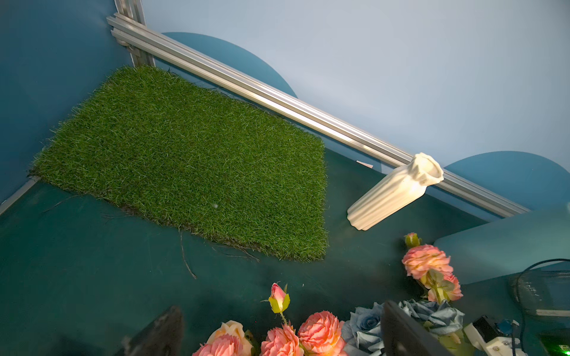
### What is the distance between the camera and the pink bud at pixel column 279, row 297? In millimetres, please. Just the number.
264

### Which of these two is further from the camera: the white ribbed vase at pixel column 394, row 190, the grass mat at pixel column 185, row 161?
grass mat

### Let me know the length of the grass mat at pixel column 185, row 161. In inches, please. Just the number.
18.8

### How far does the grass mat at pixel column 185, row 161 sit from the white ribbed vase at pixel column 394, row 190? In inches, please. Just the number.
14.3

